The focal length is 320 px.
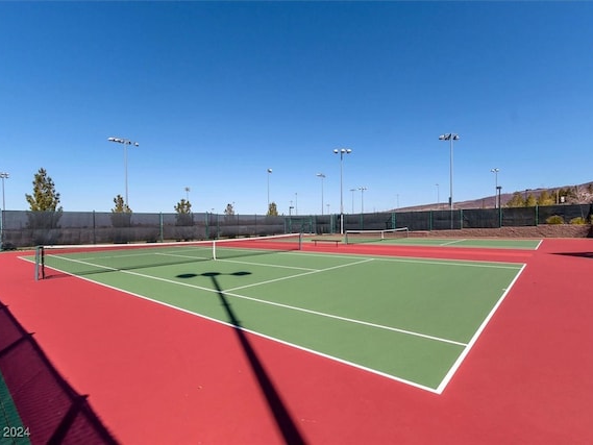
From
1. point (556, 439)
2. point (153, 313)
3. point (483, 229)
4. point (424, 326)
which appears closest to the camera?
point (556, 439)

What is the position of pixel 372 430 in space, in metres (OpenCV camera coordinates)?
(0.61, 1.67, 2.56)

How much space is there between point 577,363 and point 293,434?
3.44m

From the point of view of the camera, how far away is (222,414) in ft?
9.33

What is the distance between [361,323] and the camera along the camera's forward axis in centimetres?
507

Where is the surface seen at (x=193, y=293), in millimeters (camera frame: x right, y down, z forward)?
(-2343, 1624, 7395)

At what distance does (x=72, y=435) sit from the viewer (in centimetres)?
265

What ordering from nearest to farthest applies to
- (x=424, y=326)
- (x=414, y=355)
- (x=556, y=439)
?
(x=556, y=439) < (x=414, y=355) < (x=424, y=326)

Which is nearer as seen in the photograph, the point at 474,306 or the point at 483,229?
the point at 474,306

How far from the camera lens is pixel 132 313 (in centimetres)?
592

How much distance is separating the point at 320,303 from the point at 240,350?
8.28 ft

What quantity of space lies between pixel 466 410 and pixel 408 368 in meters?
0.80

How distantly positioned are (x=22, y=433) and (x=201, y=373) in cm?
149

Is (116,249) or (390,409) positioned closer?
(390,409)

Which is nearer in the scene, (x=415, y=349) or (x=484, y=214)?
(x=415, y=349)

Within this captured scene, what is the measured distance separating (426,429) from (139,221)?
26749 millimetres

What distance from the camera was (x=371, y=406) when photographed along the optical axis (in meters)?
2.87

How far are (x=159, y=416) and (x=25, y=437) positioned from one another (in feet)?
3.31

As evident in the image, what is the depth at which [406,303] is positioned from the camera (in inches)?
245

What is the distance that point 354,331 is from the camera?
15.5ft

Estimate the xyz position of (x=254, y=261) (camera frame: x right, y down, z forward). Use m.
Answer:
(-1.74, 1.64, 13.55)

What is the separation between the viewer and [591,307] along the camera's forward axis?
5787mm

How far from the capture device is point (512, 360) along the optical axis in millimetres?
3735
